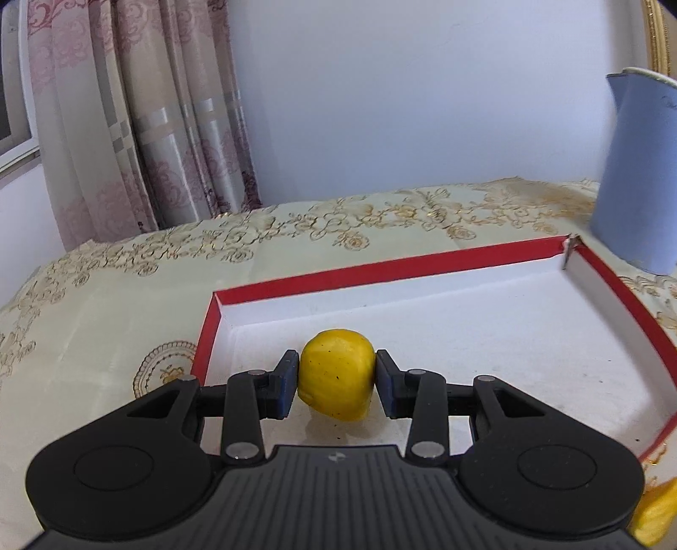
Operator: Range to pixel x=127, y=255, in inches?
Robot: Its depth is about 14.4 inches.
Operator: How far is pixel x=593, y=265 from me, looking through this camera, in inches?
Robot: That's 8.1 inches.
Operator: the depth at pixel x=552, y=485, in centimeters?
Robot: 4.1 centimeters.
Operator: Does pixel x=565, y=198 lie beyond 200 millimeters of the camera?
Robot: yes
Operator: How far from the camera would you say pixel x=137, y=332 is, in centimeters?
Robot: Looks like 24.5 centimeters.
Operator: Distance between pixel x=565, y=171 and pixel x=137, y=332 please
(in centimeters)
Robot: Around 116.8 centimeters, point to point.
